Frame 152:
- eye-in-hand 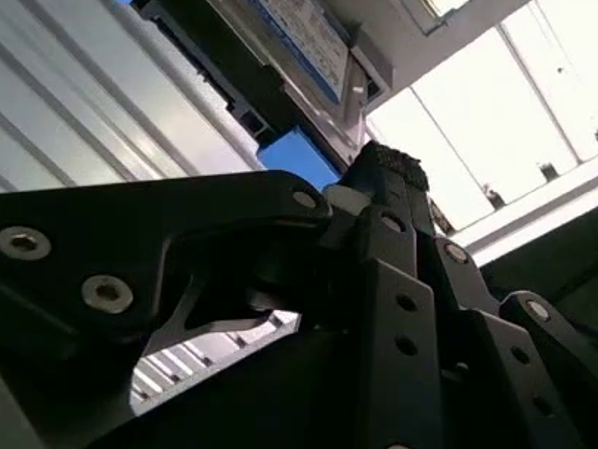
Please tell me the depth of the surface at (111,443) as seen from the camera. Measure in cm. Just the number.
6.2
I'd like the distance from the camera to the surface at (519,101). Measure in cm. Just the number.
35.6
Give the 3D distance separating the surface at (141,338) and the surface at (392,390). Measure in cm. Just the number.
3.1
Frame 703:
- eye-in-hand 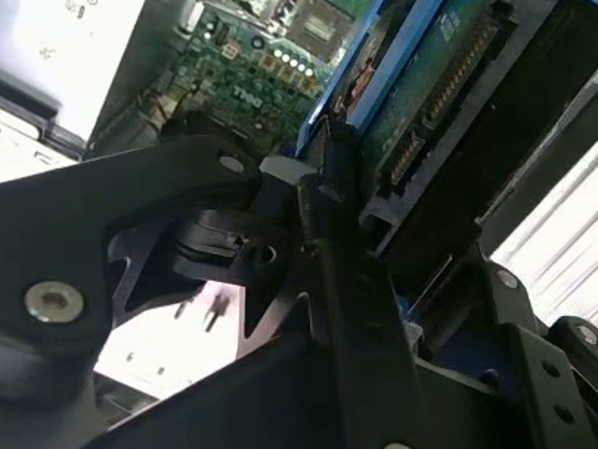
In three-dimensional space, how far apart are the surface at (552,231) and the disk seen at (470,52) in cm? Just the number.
49.8
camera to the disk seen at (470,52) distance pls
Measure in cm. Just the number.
10.6
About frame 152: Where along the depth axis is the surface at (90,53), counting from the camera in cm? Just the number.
37.5
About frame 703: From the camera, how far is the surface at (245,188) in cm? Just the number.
11.1
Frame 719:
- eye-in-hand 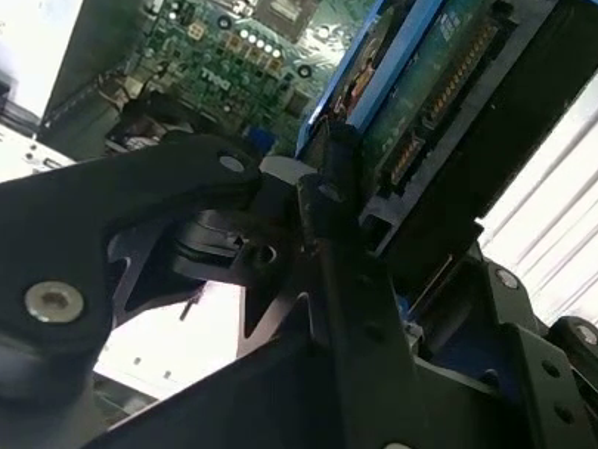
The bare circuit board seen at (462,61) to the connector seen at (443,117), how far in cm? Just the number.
1.1
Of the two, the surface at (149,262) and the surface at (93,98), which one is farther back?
surface at (93,98)
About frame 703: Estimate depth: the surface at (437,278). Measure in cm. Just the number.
13.5
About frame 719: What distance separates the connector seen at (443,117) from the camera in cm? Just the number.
11.2
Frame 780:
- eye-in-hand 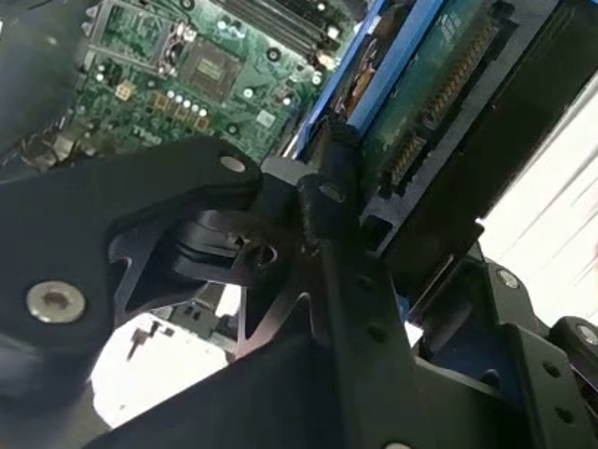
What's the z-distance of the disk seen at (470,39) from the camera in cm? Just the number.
10.5
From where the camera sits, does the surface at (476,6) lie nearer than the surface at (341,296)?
no
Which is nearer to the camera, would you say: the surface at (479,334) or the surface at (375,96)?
surface at (479,334)
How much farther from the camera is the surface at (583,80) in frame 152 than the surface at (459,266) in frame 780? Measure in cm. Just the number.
21.9
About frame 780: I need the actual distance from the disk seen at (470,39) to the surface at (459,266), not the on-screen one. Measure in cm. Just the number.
4.8
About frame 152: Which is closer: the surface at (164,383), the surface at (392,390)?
surface at (392,390)
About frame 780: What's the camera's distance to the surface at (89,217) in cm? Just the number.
8.3
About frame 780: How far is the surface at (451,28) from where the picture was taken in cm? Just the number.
11.6
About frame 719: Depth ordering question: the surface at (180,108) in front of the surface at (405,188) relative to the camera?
no
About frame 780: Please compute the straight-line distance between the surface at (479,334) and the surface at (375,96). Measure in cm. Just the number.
6.6
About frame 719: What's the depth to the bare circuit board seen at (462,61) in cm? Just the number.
10.7
